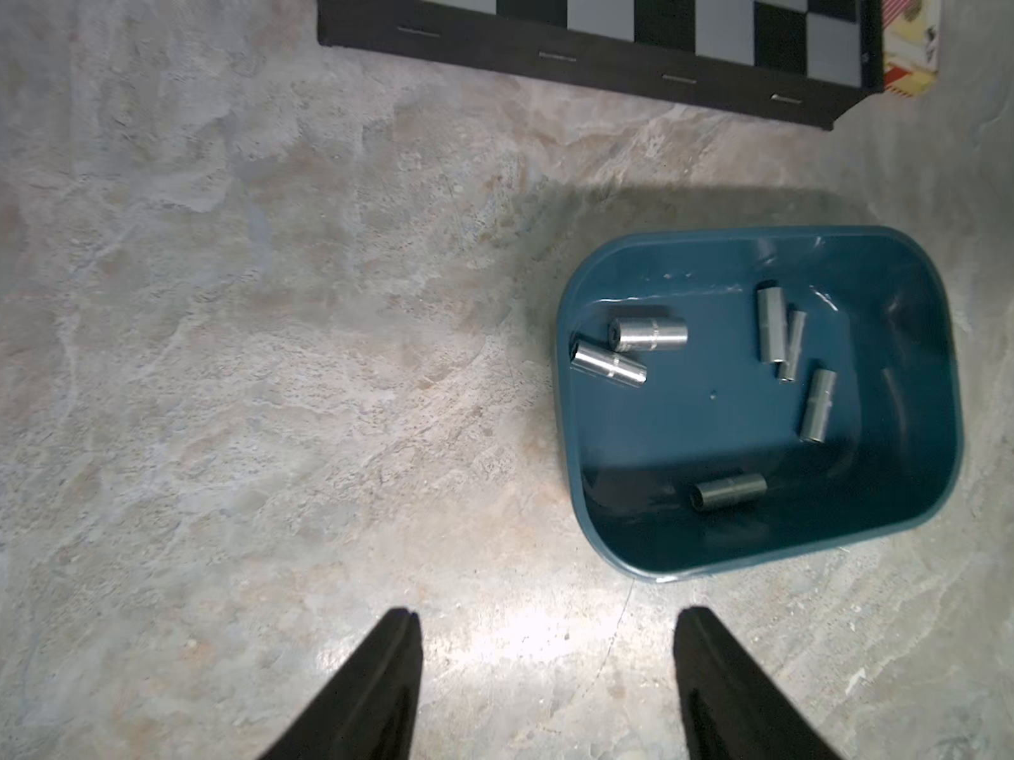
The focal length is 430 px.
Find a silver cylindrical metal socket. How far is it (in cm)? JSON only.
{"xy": [638, 334], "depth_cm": 26.2}
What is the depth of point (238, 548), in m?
0.228
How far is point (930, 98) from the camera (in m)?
0.341
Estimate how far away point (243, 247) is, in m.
0.234
